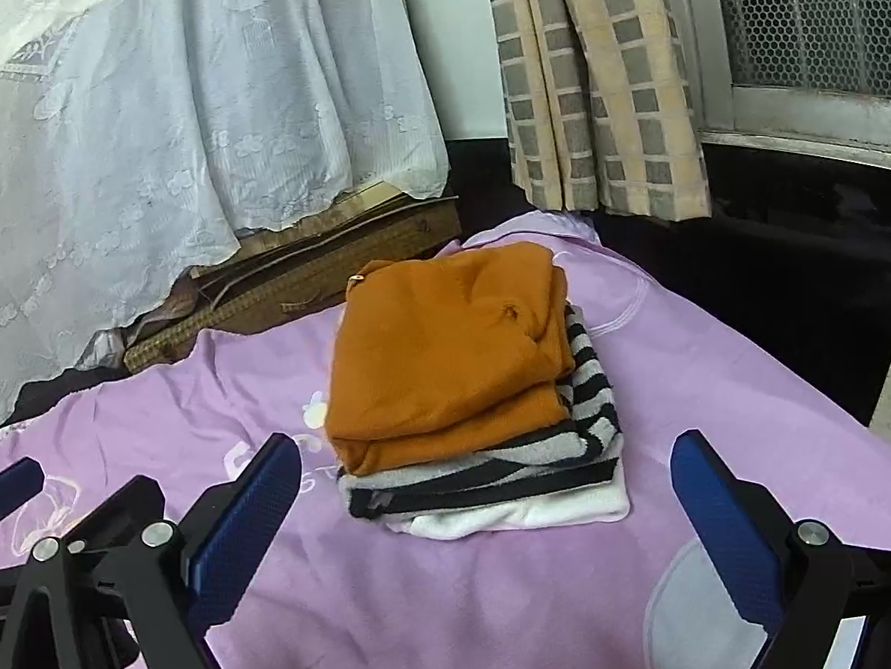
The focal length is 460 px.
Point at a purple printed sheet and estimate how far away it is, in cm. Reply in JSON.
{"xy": [590, 648], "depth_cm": 21.5}
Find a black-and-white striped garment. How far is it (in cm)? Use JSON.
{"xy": [578, 451], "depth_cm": 25.9}
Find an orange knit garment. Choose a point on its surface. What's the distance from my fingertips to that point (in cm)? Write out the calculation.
Where the fingertips would meet: at (492, 434), depth ≈ 12.9 cm
Orange knit garment: at (453, 353), depth ≈ 28.6 cm
Forward = object depth - fingertip depth = 28.6 - 12.9 = 15.7 cm
Right of the fingertips ≈ -2.3 cm
Down from the fingertips ≈ -0.8 cm
Total distance = √(forward² + right² + down²) = √(15.7² + (-2.3)² + (-0.8)²) = 15.9 cm
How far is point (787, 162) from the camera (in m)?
0.546
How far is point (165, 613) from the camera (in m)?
0.046
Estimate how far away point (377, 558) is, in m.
0.299
